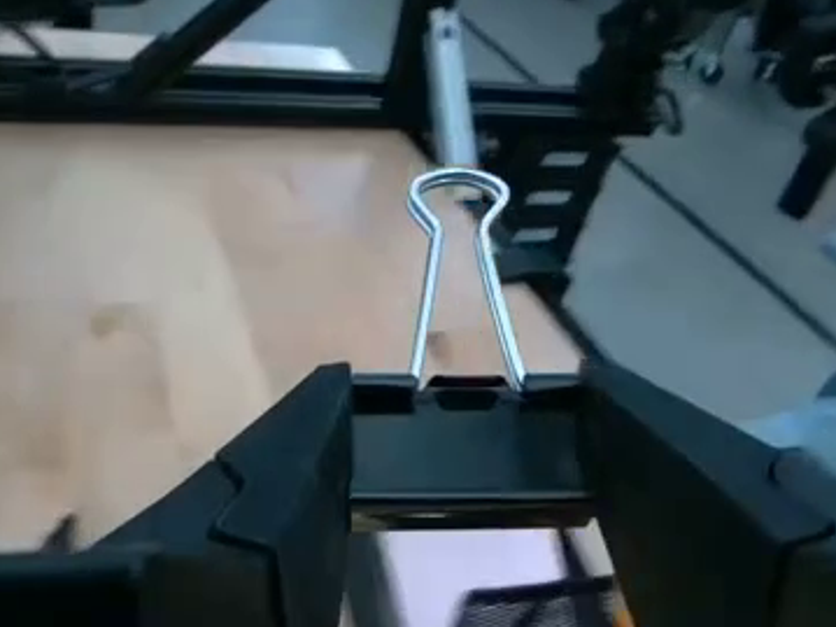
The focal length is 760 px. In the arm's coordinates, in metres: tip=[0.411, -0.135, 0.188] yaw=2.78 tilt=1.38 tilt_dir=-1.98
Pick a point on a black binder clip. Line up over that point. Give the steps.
Black binder clip: pixel (464, 446)
Spot straight below the gripper: (464, 386)
Error right in the image ≈ -0.001 m
Error up in the image ≈ -0.012 m
Image right, in the arm's axes = (cos(yaw), sin(yaw)) = (cos(2.78), sin(2.78)) = (-0.935, 0.354)
Image up, in the arm's axes = (-sin(yaw), cos(yaw)) = (-0.354, -0.935)
Move = error right · image right + error up · image up = -0.001 · (-0.935, 0.354) + (-0.012) · (-0.354, -0.935) = (0.005, 0.011) m
Target = tip + move = (0.411, -0.135) + (0.005, 0.011) = (0.416, -0.124) m
Distance to move = √(0.005² + 0.011²) = 0.012 m
Lined up before moving (within 0.02 m)? 0.012 < 0.02, so yes
